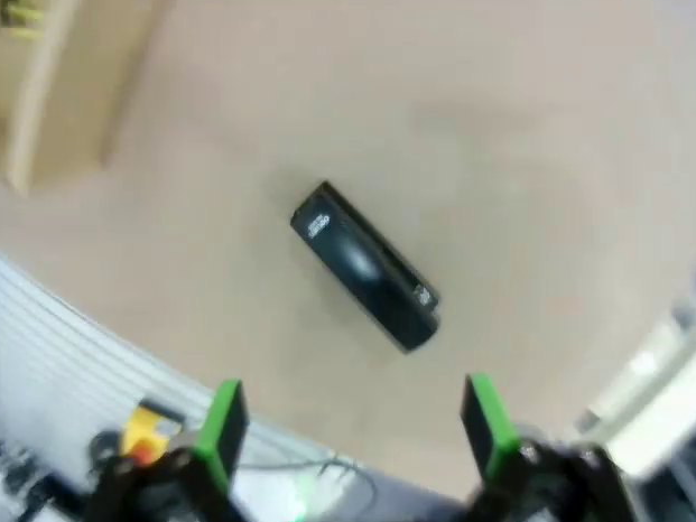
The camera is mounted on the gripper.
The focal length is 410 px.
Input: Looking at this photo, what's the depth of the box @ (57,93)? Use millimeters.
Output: Roughly 180 mm.
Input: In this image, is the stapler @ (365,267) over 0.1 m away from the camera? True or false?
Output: True
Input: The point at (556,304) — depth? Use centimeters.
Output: Estimated at 29.2 cm.
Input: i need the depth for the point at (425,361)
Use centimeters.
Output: 31.5 cm, roughly.
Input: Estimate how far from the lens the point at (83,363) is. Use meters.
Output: It's about 0.509 m away.
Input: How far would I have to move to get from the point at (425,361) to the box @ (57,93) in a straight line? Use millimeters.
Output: I'd say 321 mm.
